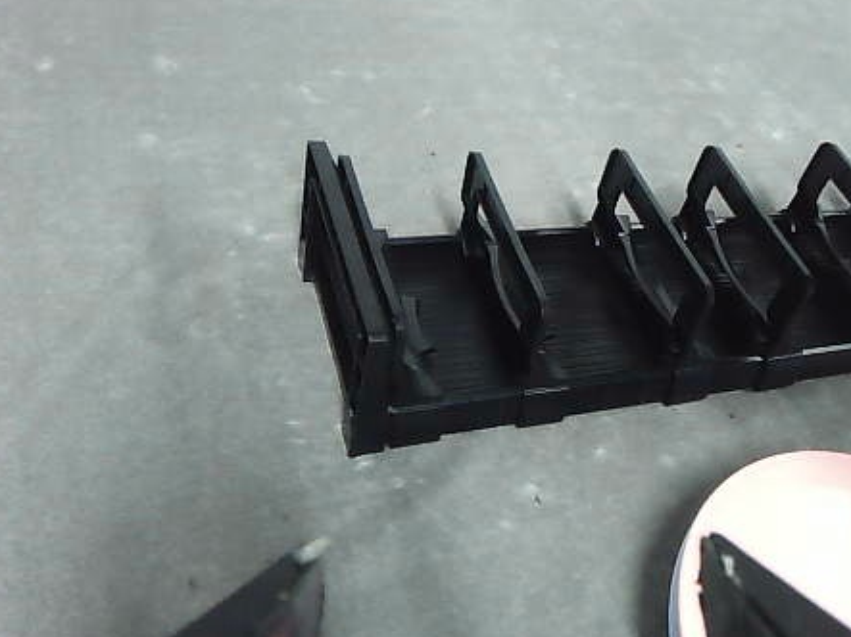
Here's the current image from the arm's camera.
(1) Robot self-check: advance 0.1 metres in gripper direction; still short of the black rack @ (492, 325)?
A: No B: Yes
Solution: B
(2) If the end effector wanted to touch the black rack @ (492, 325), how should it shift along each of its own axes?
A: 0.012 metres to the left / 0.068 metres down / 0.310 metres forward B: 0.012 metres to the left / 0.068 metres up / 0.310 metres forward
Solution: A
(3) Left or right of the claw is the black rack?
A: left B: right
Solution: A
